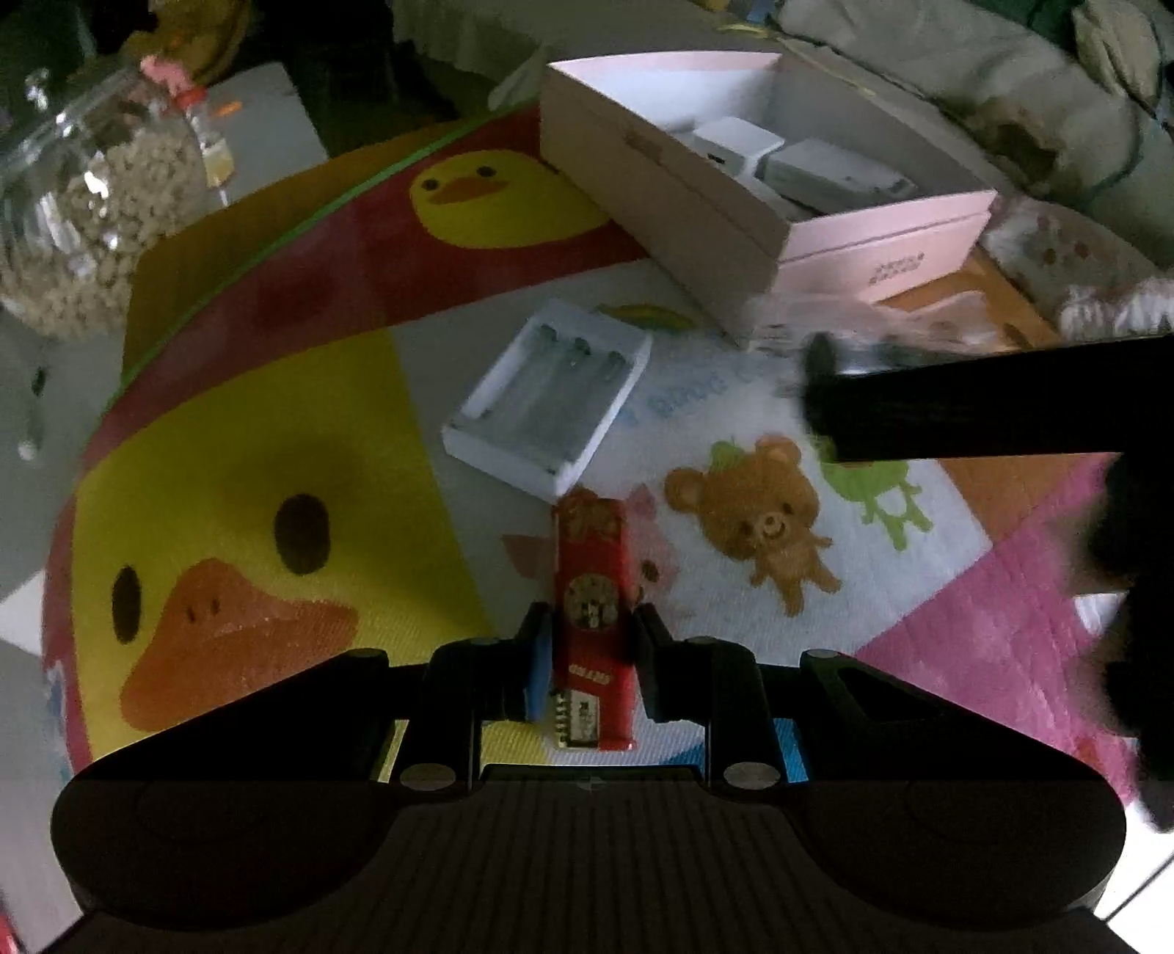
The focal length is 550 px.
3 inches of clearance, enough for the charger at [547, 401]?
Yep
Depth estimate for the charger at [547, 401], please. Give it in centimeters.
19.6 centimeters
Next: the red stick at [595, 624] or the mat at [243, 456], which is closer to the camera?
The red stick
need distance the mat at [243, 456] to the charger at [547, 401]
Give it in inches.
4.9 inches
